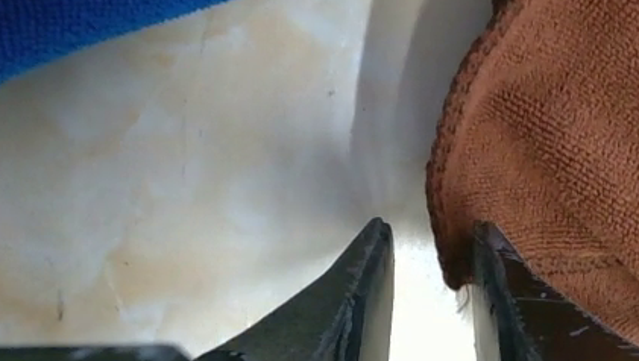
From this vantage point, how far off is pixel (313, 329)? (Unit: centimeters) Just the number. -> 9
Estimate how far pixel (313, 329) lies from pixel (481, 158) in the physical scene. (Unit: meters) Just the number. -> 0.07
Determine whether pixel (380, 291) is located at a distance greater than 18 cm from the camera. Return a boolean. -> False
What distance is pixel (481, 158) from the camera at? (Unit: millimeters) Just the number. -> 142
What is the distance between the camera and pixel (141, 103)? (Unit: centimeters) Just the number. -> 14
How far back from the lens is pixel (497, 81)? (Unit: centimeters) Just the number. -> 13
